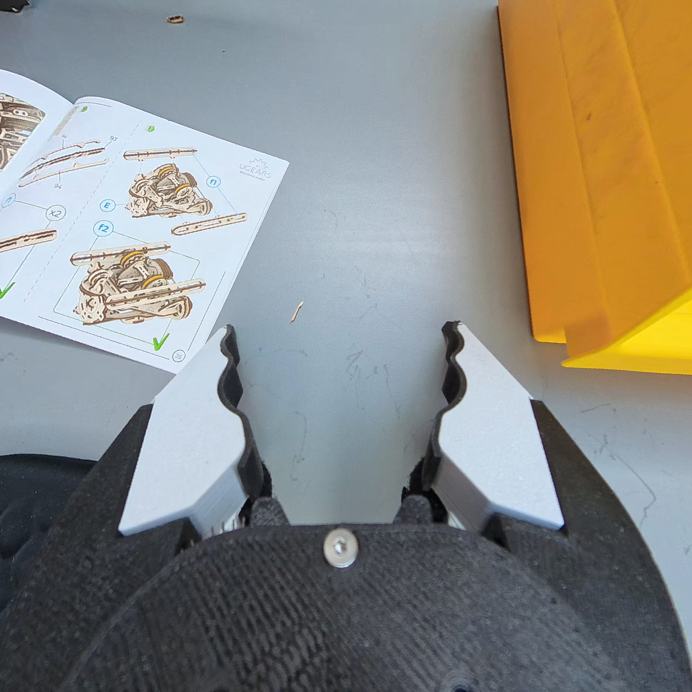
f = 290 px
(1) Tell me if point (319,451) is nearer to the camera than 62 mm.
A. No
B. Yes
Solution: A. No
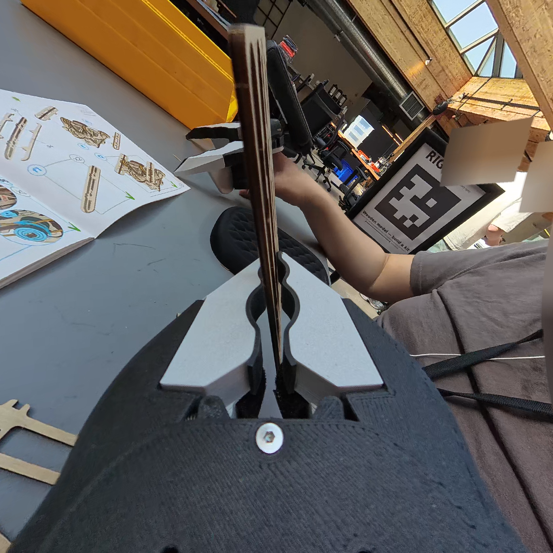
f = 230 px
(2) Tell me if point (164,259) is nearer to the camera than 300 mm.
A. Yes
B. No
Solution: A. Yes
